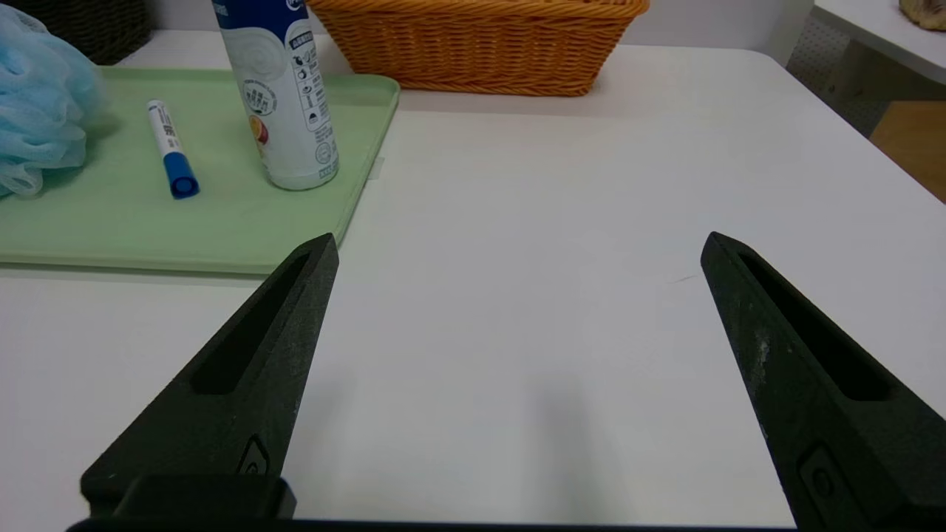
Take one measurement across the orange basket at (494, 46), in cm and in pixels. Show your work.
True span ≈ 24.2 cm
Edge pixels: (339, 48), (613, 48)
Span in pixels = 613 − 339 = 274 px
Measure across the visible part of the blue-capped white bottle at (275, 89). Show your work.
True span ≈ 4.7 cm
Edge pixels: (242, 99), (320, 77)
Span in pixels = √((320 − 242)² + (99 − 77)²) = 81 px
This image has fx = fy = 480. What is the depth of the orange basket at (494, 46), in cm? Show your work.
Distance from the camera = focal length × true span ÷ span in pixels = 480 × 24.2 ÷ 274 = 42.4 cm
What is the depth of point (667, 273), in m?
0.271
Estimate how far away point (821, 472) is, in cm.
7.3
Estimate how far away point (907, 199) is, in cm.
33.0
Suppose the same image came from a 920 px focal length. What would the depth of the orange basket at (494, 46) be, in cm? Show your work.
Distance from the camera = focal length × true span ÷ span in pixels = 920 × 24.2 ÷ 274 = 81.3 cm
